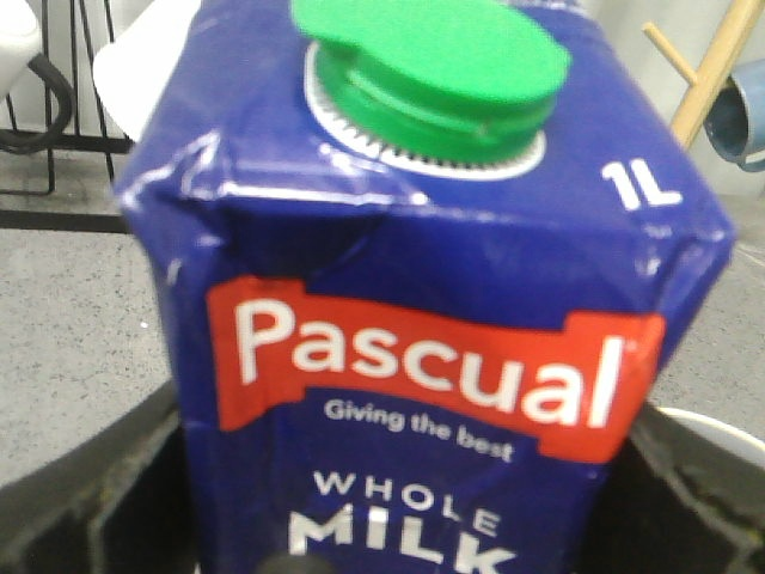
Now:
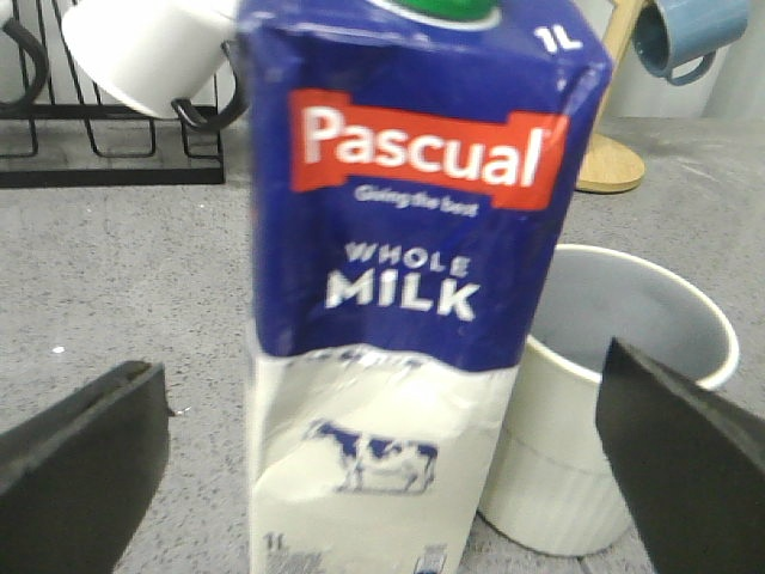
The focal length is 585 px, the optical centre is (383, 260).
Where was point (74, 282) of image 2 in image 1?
[70, 353]
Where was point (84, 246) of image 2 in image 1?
[87, 307]
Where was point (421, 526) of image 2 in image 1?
out of view
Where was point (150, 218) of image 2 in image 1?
hidden
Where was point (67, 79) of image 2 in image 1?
[93, 109]
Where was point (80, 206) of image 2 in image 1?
[90, 255]
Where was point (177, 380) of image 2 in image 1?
hidden
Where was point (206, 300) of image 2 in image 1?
hidden
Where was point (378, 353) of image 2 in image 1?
out of view
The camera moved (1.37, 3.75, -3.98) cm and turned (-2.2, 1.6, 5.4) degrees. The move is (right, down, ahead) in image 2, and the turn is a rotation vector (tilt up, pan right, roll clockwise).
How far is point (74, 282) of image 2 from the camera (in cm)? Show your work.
Match in image 1: (70, 353)
Lens distortion: small
Corrected for the turn = (70, 353) rotated by (2.2, -1.6, -5.4) degrees = (60, 361)
Shift in y = 361 − 282 = 79 px
Pixels from centre = 361 − 260 = 101 px
Depth = (focal length × move down − pixels from centre × move ahead) / shift = (585 × 3.75 − 101 × (-3.98)) / 79 = (2193.75 − (-401.98)) / 79 = 2595.73 / 79 = 32.9 cm
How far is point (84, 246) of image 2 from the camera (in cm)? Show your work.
Match in image 1: (87, 307)
Lens distortion: small
Corrected for the turn = (87, 307) rotated by (2.2, -1.6, -5.4) degrees = (72, 314)
Shift in y = 314 − 246 = 68 px
Pixels from centre = 314 − 260 = 54 px
Depth = (focal length × move down − pixels from centre × move ahead) / shift = (585 × 3.75 − 54 × (-3.98)) / 68 = (2193.75 − (-214.92)) / 68 = 2408.67 / 68 = 35.4 cm
